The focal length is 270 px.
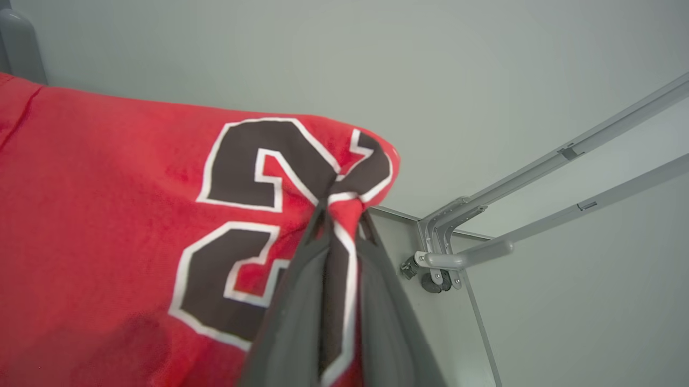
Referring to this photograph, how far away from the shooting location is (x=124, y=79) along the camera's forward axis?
16.77 inches

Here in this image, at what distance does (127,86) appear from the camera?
1.427ft

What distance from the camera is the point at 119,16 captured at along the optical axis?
35.4 cm

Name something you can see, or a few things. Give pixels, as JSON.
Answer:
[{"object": "garment", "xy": [107, 188]}]

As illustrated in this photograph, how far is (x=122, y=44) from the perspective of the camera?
383 millimetres

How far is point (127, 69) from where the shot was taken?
414 mm

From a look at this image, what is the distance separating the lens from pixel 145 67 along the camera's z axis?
0.415 metres
